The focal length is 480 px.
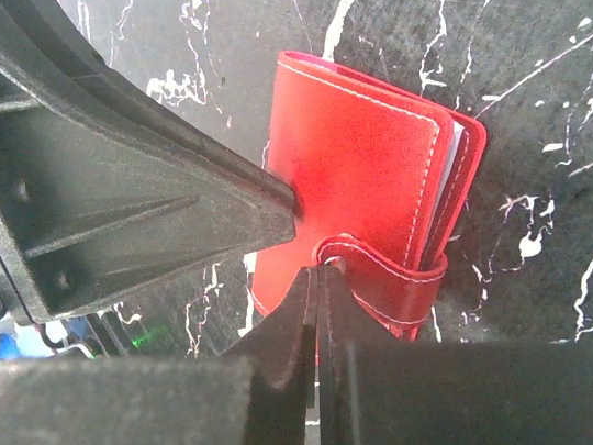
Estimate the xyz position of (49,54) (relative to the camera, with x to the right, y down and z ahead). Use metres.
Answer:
(-0.072, -0.050, 0.143)

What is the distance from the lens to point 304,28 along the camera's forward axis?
16.9 centimetres

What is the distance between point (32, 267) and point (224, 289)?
130 millimetres

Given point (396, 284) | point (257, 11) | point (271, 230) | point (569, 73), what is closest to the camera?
point (569, 73)

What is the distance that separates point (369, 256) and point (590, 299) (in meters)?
0.061

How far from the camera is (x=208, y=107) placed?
0.226m

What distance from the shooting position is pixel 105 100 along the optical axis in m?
0.150

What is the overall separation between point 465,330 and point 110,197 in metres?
0.118

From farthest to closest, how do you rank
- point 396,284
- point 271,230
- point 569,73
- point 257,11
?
point 257,11 → point 271,230 → point 396,284 → point 569,73

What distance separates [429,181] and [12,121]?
11.0 centimetres

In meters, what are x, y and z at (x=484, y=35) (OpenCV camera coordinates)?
(0.051, -0.050, 0.124)

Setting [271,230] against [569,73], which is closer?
[569,73]

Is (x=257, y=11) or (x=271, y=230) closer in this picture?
(x=271, y=230)

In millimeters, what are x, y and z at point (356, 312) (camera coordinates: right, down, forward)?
(13, 19, 101)

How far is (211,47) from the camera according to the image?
21.2cm

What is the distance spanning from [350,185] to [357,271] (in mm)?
27

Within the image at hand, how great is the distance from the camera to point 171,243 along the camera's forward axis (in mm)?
155

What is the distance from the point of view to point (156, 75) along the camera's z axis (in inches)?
9.93

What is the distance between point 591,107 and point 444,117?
0.114 ft

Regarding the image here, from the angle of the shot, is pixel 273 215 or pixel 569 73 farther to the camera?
pixel 273 215

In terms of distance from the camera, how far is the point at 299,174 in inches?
6.46

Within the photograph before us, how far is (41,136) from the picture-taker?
130 millimetres

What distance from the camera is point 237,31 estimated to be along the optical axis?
19.6cm
